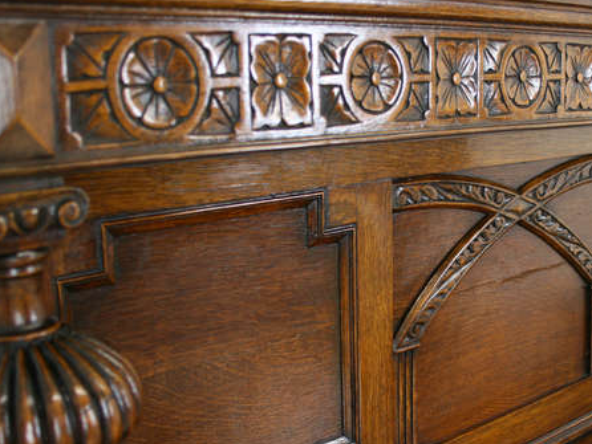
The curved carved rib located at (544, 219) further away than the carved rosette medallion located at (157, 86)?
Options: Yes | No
Yes

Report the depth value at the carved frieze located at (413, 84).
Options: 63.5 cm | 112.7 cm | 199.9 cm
112.7 cm

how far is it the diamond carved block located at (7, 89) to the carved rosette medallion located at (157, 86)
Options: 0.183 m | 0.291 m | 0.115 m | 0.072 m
0.115 m

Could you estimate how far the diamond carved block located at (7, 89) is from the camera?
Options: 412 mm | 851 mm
851 mm

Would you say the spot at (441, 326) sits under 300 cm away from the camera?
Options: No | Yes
Yes

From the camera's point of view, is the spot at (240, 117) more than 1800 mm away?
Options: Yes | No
No

